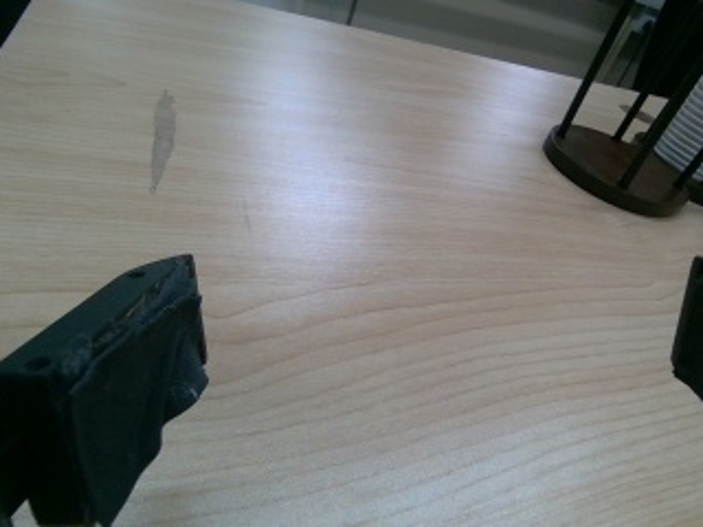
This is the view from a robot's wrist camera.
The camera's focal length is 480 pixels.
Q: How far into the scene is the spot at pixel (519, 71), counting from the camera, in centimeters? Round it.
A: The spot at pixel (519, 71) sits 50 centimeters from the camera.
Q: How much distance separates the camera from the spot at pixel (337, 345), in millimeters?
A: Seen from the camera, the spot at pixel (337, 345) lies at a depth of 159 millimeters.
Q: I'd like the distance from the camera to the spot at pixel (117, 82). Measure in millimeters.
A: From the viewpoint of this photo, the spot at pixel (117, 82) is 255 millimeters away.
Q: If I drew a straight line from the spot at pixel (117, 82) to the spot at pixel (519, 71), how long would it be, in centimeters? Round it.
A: The 3D distance between the spot at pixel (117, 82) and the spot at pixel (519, 71) comes to 40 centimeters.
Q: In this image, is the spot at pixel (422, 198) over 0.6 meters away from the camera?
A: No.
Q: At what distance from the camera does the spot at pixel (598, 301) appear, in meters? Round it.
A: Seen from the camera, the spot at pixel (598, 301) lies at a depth of 0.22 meters.
